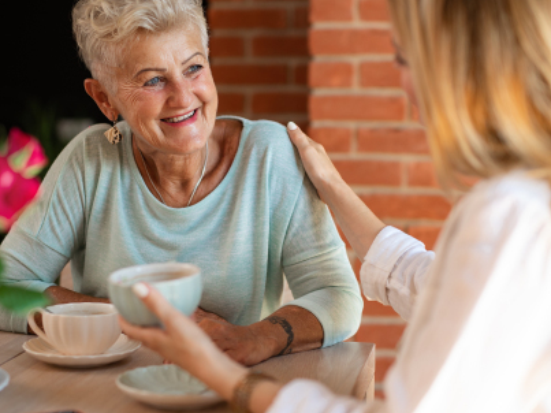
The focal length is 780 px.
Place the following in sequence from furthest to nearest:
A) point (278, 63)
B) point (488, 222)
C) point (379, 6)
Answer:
point (278, 63) > point (379, 6) > point (488, 222)

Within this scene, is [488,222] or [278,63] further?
[278,63]

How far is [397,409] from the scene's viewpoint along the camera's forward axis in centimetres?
83

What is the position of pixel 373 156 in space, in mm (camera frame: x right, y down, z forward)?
(272, -138, 2153)

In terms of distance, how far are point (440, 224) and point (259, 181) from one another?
29.8 inches

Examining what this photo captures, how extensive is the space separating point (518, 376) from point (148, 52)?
936 mm

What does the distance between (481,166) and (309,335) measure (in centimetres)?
52

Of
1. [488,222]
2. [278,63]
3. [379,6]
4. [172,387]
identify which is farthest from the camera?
[278,63]

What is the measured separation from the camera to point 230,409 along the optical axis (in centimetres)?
101

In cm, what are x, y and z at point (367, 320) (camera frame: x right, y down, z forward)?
(26, 32, 223)

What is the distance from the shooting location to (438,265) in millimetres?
885

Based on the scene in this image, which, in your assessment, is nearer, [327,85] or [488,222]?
[488,222]

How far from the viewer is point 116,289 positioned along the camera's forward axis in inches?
39.3

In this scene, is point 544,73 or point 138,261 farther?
point 138,261

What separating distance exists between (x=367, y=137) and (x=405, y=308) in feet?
2.91

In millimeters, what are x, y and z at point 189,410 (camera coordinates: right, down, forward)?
(-111, 264, 1007)

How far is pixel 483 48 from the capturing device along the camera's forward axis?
0.86m

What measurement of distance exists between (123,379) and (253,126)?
731 mm

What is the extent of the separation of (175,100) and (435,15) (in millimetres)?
706

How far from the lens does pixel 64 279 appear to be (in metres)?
1.71

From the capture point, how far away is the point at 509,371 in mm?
835

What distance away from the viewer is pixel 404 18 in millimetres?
928

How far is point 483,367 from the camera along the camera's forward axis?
82 cm
